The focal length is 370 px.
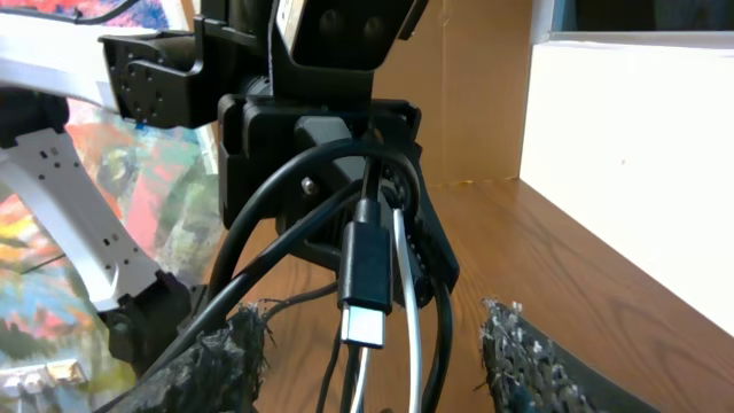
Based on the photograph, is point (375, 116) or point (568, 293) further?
point (568, 293)

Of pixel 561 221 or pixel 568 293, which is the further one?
pixel 561 221

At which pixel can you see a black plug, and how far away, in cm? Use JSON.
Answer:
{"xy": [365, 270], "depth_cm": 10.7}

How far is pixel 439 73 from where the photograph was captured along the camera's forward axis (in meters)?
0.916

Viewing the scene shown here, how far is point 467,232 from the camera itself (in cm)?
81.4

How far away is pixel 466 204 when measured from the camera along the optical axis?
36.54 inches

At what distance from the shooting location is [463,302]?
613 mm

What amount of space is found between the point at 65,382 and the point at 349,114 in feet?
5.189

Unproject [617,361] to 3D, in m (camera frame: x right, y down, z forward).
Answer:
(0.335, 0.208, 0.486)

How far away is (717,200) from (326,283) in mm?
604

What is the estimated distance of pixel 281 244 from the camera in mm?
125

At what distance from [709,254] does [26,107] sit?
0.848 metres

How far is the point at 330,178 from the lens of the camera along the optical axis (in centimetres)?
14.1

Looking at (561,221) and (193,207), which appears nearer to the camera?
(561,221)

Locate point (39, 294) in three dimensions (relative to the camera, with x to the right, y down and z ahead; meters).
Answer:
(-0.961, 0.266, 1.093)

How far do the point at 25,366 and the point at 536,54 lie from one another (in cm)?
177.5

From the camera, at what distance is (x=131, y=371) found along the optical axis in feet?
1.436

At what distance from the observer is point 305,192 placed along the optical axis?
0.505 ft
